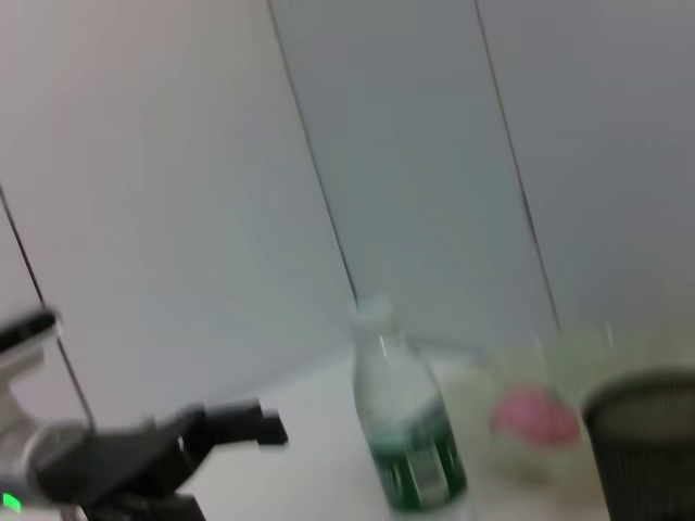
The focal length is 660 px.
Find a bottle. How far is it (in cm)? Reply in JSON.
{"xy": [407, 435], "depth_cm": 42.2}
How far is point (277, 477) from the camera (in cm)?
61.6
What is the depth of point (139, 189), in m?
0.849
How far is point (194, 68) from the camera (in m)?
0.883
